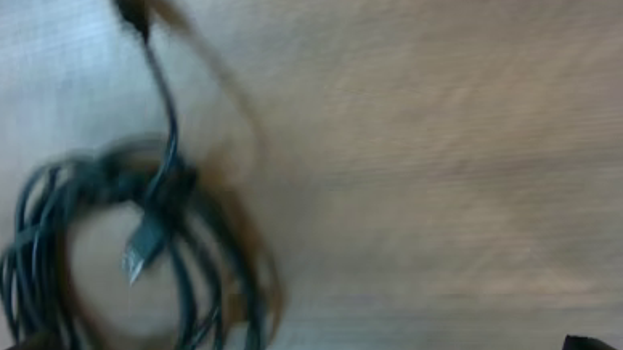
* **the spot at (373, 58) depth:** 0.196 m.
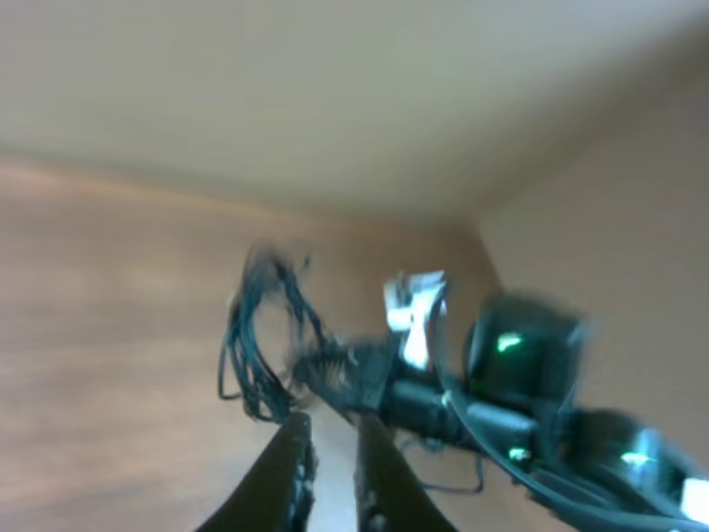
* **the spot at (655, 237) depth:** 0.882 m.
